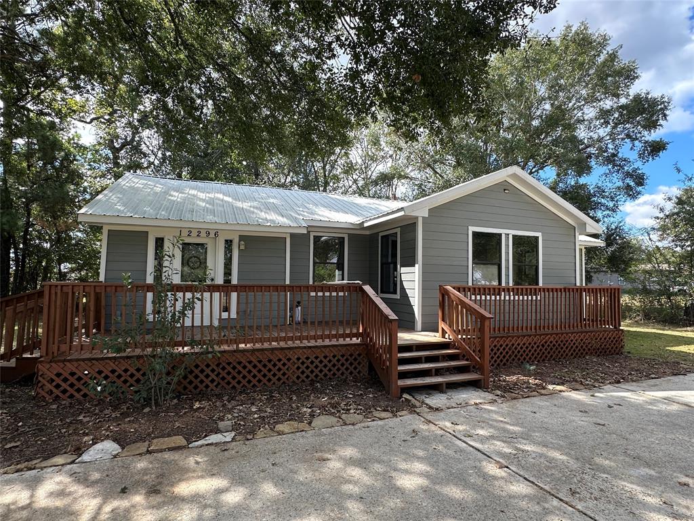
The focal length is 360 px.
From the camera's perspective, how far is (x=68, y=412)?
4.26 meters

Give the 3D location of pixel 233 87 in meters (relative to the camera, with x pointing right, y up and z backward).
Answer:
(-1.98, 3.02, -6.32)

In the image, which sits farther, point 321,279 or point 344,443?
point 321,279

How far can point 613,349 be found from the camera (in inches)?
307

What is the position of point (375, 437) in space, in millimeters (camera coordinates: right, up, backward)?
(286, -1802, -3688)

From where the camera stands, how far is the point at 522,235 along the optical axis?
27.8 ft

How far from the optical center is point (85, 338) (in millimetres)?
5668

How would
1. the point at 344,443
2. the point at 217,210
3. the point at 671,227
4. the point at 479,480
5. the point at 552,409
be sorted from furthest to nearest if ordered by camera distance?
the point at 671,227 > the point at 217,210 > the point at 552,409 > the point at 344,443 > the point at 479,480

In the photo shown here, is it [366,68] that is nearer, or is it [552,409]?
[552,409]

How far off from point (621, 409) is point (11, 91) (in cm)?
1197

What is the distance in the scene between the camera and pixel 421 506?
253 centimetres

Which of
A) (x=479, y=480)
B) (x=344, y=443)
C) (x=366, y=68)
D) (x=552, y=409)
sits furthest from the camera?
(x=366, y=68)

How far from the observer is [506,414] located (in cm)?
439

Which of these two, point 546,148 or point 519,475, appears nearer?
point 519,475

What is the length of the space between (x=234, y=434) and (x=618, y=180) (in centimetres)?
1963

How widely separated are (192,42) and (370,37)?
335 centimetres

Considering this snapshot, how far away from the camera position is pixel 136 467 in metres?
3.06

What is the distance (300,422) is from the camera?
4.08 m

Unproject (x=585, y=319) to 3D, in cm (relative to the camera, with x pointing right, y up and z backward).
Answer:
(516, -128, -784)

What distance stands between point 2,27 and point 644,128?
22.2 metres

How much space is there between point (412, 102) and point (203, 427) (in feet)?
16.9

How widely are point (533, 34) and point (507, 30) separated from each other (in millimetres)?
17522

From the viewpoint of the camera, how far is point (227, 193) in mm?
10008
